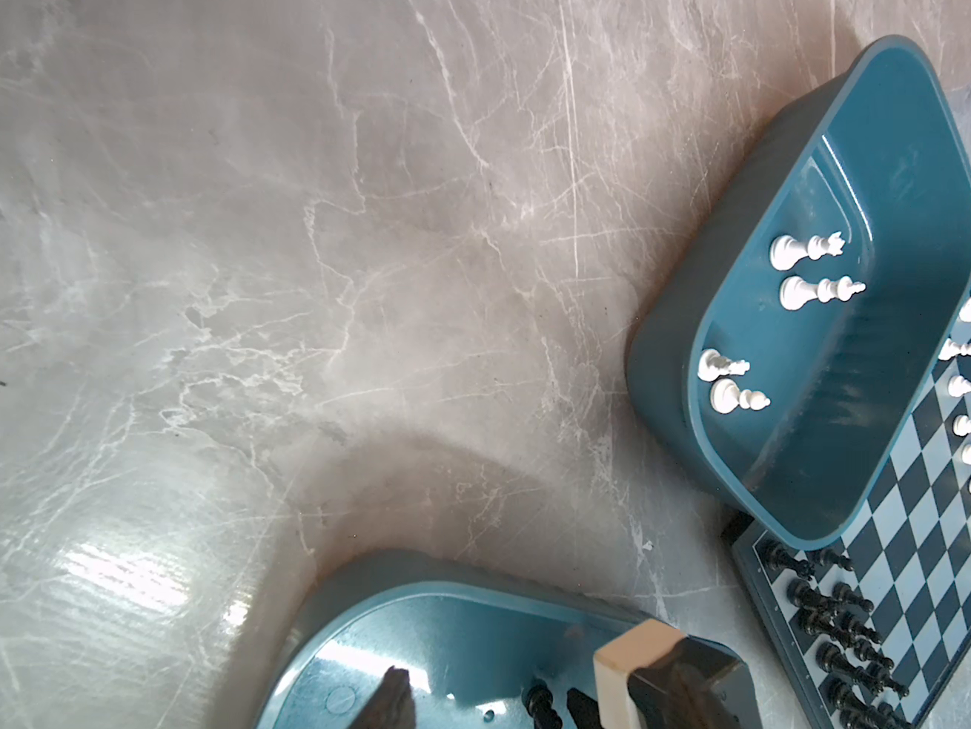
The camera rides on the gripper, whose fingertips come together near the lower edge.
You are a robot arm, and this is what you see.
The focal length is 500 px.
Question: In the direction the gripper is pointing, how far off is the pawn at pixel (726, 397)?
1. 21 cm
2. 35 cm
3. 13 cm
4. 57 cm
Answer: 1

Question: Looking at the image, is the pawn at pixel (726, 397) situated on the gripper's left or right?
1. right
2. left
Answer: 1

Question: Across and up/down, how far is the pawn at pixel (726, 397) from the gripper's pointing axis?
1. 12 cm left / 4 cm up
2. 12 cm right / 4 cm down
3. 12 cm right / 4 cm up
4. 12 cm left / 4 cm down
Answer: 2

